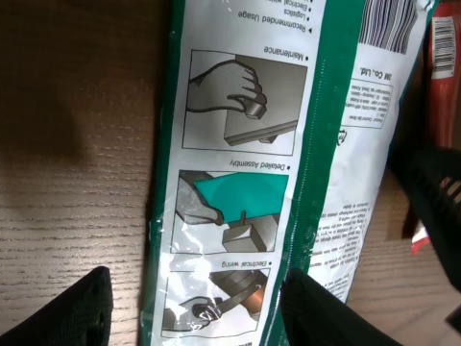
**Question:** With x increasing rightward, is the step dx from the barcode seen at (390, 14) to the image centre positive? Format: JSON
**Answer:** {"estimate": "no"}

**Question:** Splitting the image down the middle and listing items per half, on which half's list, right or left, does the barcode not appear? Format: JSON
**Answer:** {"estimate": "left"}

